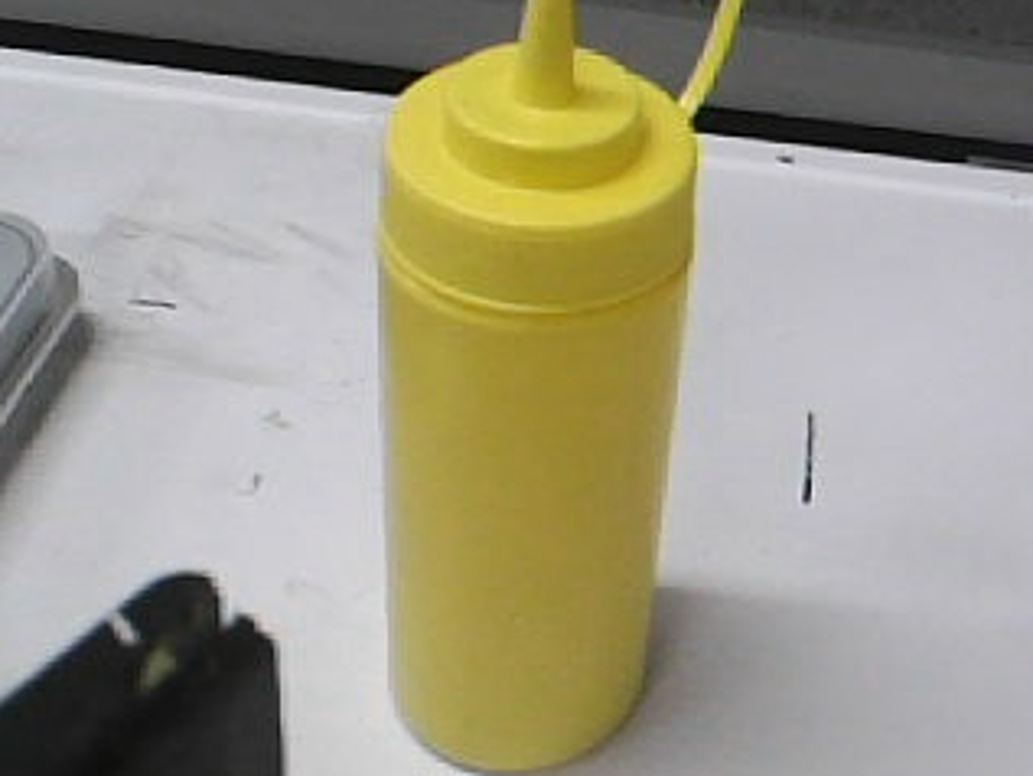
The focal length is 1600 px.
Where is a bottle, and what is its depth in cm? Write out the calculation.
Location: (539, 161)
Edges: (382, 218), (686, 273)
Apparent size = √((686 − 382)² + (273 − 218)²) = 309 px
Physical size ≈ 5.8 cm
Distance = focal length × physical size ÷ apparent size = 1600 × 5.8 ÷ 309 = 30.0 cm
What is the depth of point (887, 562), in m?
0.45
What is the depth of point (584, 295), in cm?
29.4
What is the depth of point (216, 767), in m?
0.10
